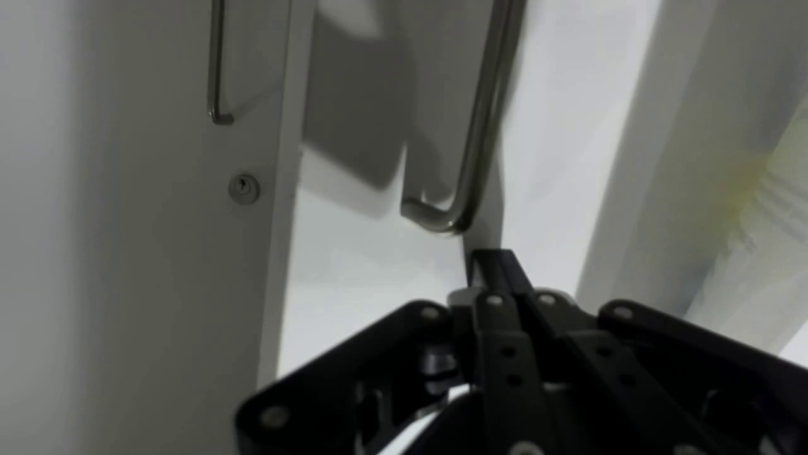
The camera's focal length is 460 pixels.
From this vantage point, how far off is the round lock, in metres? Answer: Depth: 0.365 m.
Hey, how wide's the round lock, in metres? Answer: Best guess: 0.025 m.
